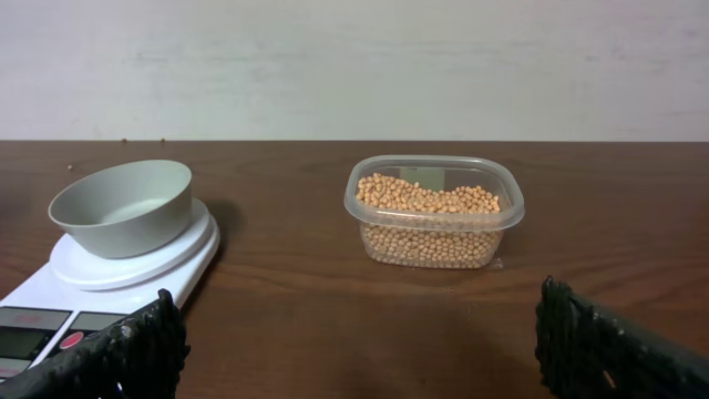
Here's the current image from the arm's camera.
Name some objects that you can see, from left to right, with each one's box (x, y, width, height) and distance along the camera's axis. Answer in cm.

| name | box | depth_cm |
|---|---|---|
| white kitchen scale | [0, 198, 219, 185] | 30.6 |
| gray bowl | [49, 160, 143, 98] | 38.1 |
| clear plastic container | [345, 155, 180, 113] | 32.1 |

